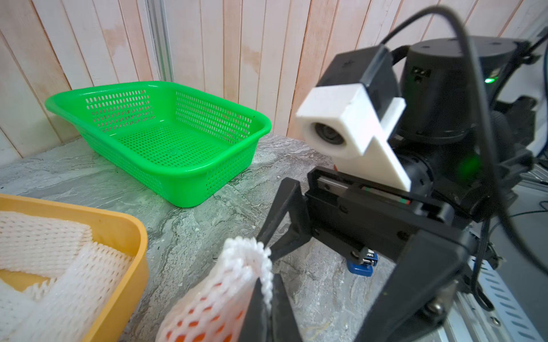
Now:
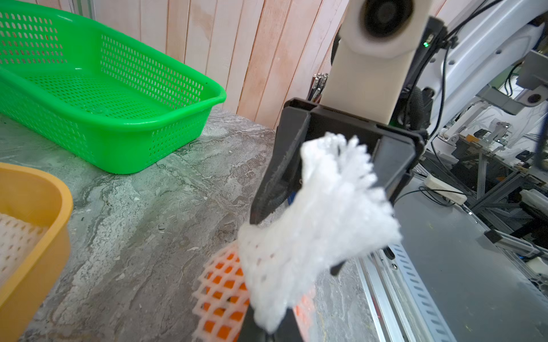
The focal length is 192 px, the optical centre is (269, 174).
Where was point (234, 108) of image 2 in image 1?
[284, 131]
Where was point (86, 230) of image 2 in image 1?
[160, 257]
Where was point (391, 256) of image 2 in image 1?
[488, 307]
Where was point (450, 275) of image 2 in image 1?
out of view
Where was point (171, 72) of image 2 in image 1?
[225, 111]
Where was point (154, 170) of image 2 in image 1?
[212, 202]
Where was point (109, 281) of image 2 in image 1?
[173, 305]
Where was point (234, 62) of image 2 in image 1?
[281, 88]
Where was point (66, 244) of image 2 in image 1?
[144, 273]
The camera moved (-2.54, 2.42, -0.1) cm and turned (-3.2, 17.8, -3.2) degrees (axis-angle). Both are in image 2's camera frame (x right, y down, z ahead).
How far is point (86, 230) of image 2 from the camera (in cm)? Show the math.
In image 1: (160, 257)
Lens distortion: small
Without the rotation = (160, 257) rotated by (3.2, -17.8, 3.2) degrees = (59, 256)
Shift in x = 59 - 86 = -27 px
Pixels from centre = 59 - 269 = -210 px
Depth = (focal length * move right - pixels from centre * move ahead) / shift = (192 * (-2.54) - (-210) * (-0.1)) / (-27) = (-487.68 - 21) / (-27) = -508.68 / (-27) = 18.8 cm
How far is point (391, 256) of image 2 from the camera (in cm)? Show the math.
In image 1: (488, 307)
Lens distortion: small, but non-square pixels can throw off triangulation
Estimated depth: about 32.4 cm
